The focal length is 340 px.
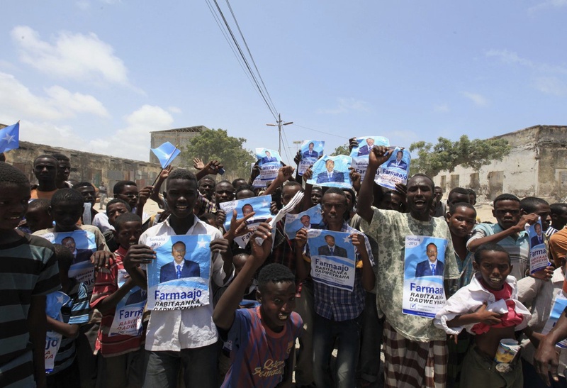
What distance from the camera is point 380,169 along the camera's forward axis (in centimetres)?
406

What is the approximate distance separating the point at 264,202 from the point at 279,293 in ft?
4.91

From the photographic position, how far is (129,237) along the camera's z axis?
302 centimetres

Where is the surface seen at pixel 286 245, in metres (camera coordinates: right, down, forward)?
(0.03, 0.56, 3.62)

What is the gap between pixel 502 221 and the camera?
3.51m

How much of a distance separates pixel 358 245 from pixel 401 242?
40 centimetres

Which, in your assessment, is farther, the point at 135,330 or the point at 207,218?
the point at 207,218

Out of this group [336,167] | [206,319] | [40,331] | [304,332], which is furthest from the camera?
[336,167]

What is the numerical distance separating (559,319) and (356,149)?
9.29ft

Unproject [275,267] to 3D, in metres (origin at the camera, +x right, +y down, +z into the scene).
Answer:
(-0.06, 0.55, 2.48)

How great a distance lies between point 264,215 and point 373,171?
1.31 metres

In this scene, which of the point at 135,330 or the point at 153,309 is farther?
the point at 135,330

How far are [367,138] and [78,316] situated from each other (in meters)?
3.77

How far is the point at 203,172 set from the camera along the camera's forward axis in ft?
15.3

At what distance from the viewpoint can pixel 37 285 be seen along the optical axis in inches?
78.4

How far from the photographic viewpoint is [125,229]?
3004 mm

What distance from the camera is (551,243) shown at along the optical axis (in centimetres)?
338

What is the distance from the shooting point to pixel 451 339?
10.7 feet

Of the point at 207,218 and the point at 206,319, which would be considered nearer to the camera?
the point at 206,319

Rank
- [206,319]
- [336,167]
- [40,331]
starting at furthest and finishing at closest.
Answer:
1. [336,167]
2. [206,319]
3. [40,331]

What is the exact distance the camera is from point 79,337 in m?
2.85

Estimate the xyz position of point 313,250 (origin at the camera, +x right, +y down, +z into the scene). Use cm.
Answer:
(29, 54, 325)

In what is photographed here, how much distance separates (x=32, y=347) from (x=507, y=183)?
3090cm
